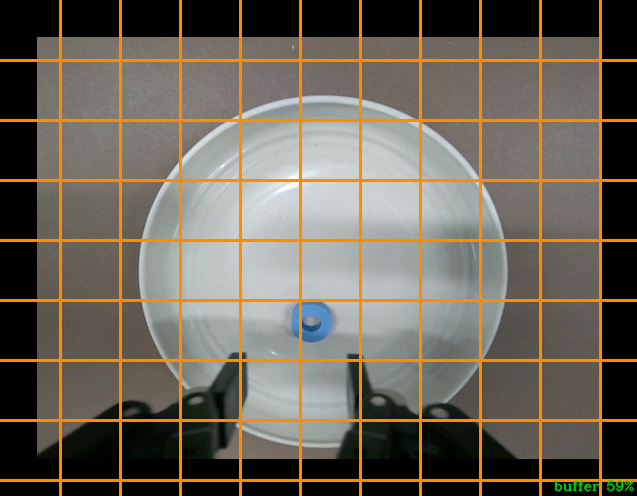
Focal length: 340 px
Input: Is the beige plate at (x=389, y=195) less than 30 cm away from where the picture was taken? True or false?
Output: True.
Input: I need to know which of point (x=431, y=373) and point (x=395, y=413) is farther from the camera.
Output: Looking at point (x=431, y=373) and point (x=395, y=413), the one further back is point (x=431, y=373).
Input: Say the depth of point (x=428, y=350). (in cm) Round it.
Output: Point (x=428, y=350) sits 21 cm from the camera.
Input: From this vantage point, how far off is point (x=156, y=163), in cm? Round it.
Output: From the viewpoint of this photo, point (x=156, y=163) is 20 cm away.
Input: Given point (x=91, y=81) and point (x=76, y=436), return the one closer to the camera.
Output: Depth-wise, of point (x=91, y=81) and point (x=76, y=436), the nearer is point (x=76, y=436).
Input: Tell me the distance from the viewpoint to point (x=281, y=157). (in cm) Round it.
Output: In this image, the depth of point (x=281, y=157) is roughly 19 cm.
